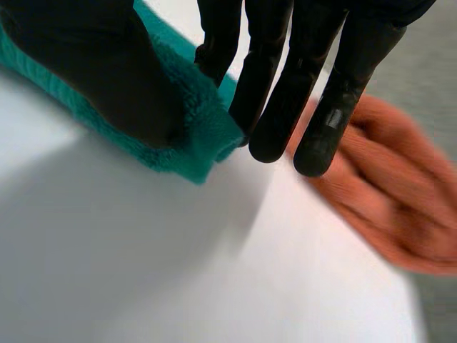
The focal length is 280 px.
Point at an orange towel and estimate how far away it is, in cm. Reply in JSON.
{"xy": [389, 182], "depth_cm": 21.8}
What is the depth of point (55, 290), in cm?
10.1
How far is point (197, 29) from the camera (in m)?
0.30
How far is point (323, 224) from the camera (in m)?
0.23
